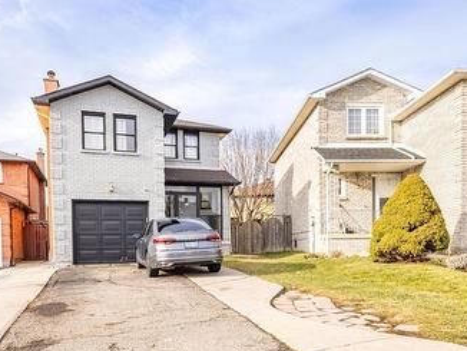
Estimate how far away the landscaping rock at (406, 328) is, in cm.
510.2
